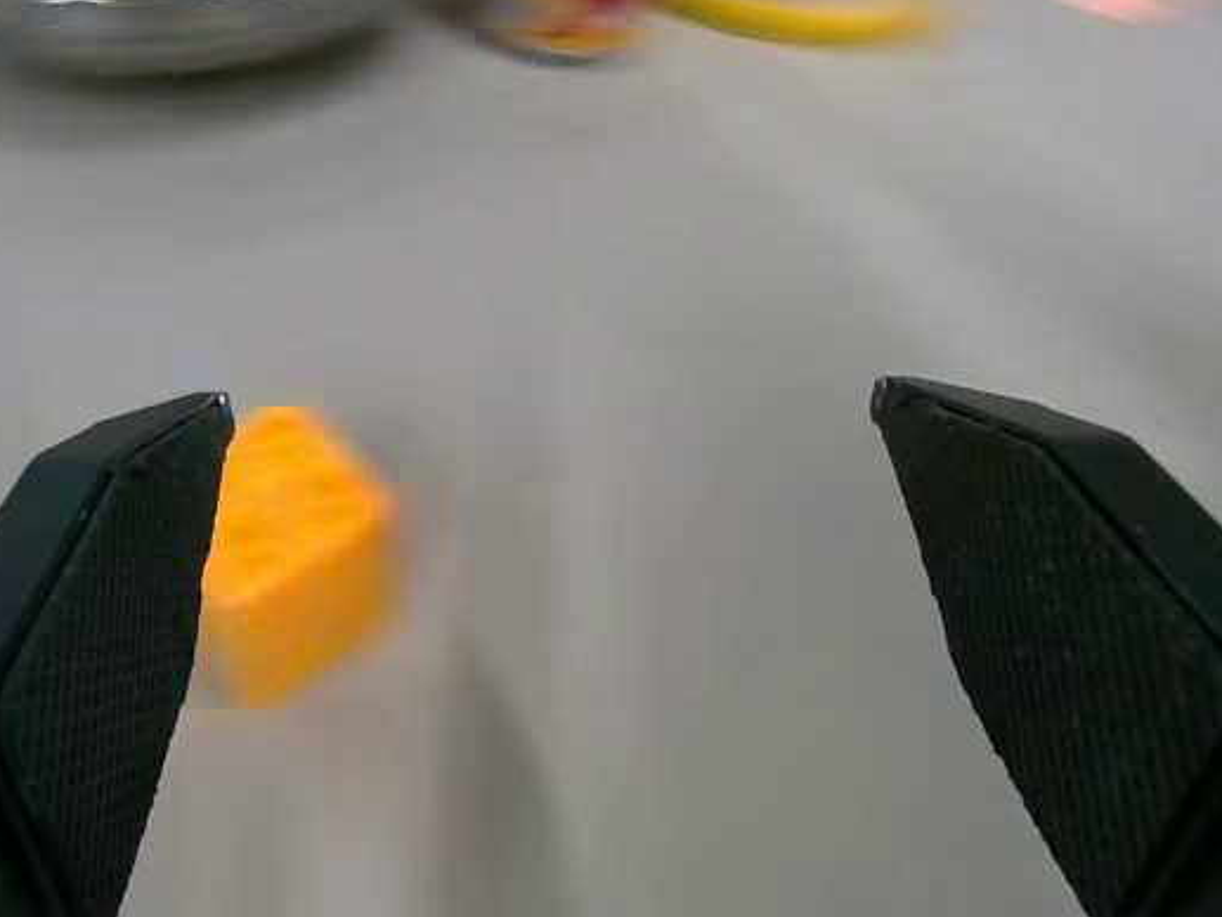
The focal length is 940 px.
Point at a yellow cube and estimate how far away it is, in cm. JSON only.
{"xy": [299, 582], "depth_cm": 14.7}
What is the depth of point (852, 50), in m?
0.393
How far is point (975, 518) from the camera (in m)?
0.084
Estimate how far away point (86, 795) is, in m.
0.065
